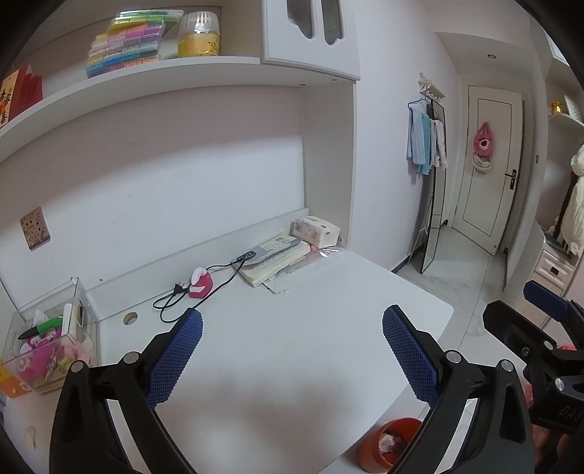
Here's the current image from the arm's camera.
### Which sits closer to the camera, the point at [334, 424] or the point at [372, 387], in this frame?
the point at [334, 424]

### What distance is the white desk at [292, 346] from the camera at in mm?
around 426mm

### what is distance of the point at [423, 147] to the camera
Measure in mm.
around 1103mm

